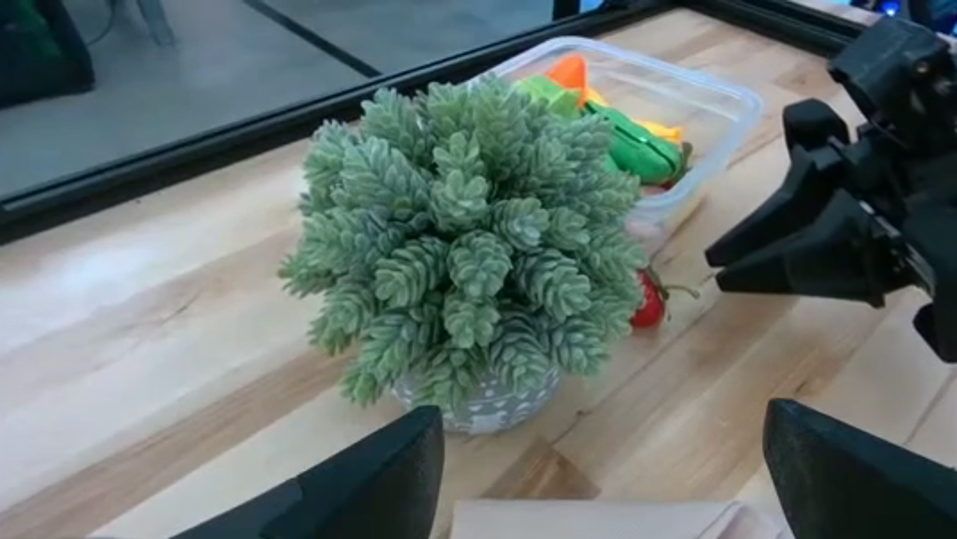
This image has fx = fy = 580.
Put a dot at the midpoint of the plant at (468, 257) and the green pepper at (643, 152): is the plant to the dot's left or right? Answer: Left.
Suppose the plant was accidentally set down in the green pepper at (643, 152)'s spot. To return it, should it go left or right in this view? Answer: Left.
